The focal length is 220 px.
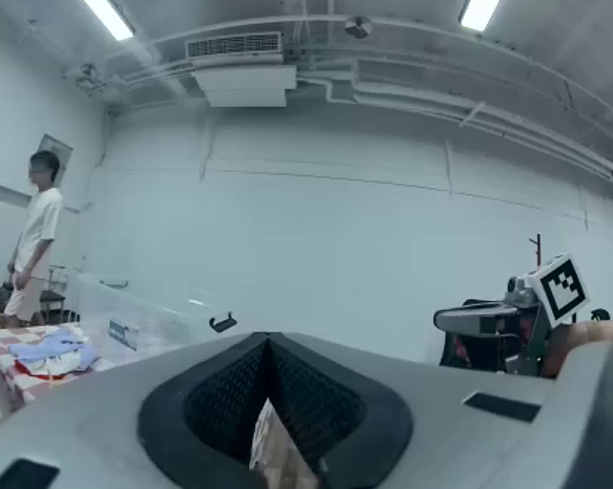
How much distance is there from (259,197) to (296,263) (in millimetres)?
729

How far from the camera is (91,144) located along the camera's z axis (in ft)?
6.477

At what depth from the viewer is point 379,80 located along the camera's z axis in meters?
1.879

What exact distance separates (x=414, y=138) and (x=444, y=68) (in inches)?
29.83

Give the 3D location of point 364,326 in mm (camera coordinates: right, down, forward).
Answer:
(520, 725, 1964)

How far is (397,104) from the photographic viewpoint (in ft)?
5.748

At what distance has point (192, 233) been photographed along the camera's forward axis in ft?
6.811

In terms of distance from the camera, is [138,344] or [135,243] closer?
[138,344]

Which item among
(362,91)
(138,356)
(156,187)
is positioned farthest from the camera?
(156,187)

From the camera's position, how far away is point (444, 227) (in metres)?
2.060

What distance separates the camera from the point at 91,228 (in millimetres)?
2062

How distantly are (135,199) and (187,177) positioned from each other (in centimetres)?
73.9

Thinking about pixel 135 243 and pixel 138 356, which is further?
pixel 135 243

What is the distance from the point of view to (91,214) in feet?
6.840

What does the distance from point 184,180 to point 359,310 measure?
2213 mm

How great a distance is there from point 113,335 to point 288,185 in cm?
186.0

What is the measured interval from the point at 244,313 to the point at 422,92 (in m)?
2.491

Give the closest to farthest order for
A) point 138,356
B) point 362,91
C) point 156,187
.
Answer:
point 138,356 → point 362,91 → point 156,187

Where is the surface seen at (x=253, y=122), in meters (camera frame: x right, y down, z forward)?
(-0.558, -1.365, 2.222)

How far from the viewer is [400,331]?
195.3 centimetres

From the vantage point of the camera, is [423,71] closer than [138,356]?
No

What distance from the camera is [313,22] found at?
1513mm

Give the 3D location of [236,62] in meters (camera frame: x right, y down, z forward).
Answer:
(-0.552, -1.601, 1.537)
